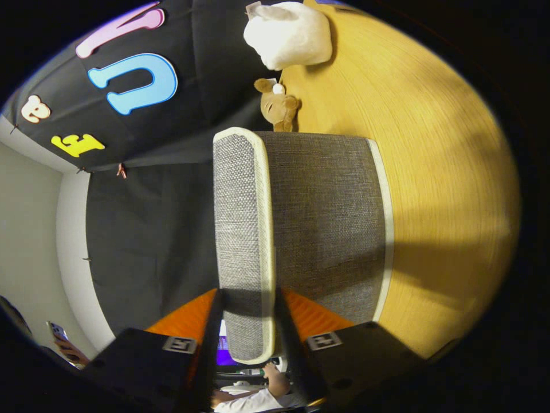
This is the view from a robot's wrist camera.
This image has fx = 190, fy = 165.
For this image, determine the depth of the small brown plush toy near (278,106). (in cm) 38.2
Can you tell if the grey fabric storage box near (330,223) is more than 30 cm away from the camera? no
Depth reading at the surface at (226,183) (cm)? 13.1
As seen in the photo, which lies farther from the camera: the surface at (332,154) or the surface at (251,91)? surface at (251,91)
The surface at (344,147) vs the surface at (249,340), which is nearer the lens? surface at (249,340)
